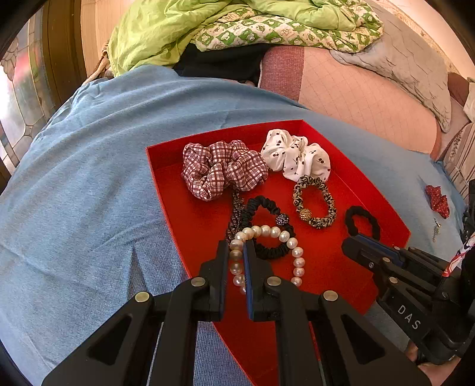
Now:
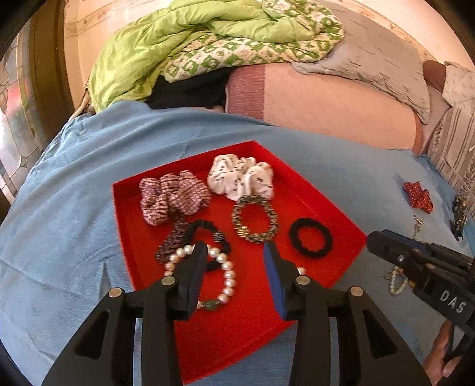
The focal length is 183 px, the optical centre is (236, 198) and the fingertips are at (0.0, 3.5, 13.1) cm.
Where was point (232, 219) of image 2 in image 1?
[294, 200]
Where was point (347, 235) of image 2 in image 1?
[392, 227]
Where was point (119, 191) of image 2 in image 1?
[155, 157]
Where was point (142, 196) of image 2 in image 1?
[185, 165]
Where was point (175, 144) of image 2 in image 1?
[212, 112]
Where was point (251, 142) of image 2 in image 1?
[299, 120]
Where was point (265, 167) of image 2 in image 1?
[322, 149]
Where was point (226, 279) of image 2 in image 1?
[296, 268]
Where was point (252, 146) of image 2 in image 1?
[300, 125]
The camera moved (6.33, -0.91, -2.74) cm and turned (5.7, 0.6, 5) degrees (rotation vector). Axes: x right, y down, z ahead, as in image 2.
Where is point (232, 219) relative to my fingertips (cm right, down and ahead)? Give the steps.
Same point in image 1: (294, 200)
Lens distortion: small
With the camera's turn undone = (294, 200) rotated by (-5.7, -0.6, -5) degrees = (293, 213)
Shift in x = 293 - 232 = 61 px
Pixels from centre = 293 - 236 = 57 px
Depth = (focal length * move right - pixels from centre * move ahead) / shift = (183 * 6.33 - 57 * (-2.74)) / 61 = (1158.39 - (-156.18)) / 61 = 1314.57 / 61 = 21.6 cm
Right of the camera = (x - centre x) * depth / focal length = (232 - 236) * 21.6 / 183 = -0.5 cm
Down from the camera = (y - centre y) * depth / focal length = (219 - 198) * 21.6 / 183 = 2.5 cm
Offset = (right, down, depth) - fingertips = (-0.5, 2.5, 21.6) - (0.0, 3.5, 13.1) = (-0.5, -1.0, 8.5) cm
Is that point where the fingertips would close? no
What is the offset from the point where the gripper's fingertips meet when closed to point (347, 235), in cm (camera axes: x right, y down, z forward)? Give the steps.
Same point in image 1: (392, 227)
Lens distortion: too large to triangulate
Depth by eye: about 19.6 cm
Right of the camera: about 14.0 cm
Down from the camera: about 4.6 cm
Offset = (right, down, depth) - fingertips = (14.0, 4.6, 19.6) - (0.0, 3.5, 13.1) = (14.0, 1.1, 6.5) cm
Is that point where the fingertips would close? no
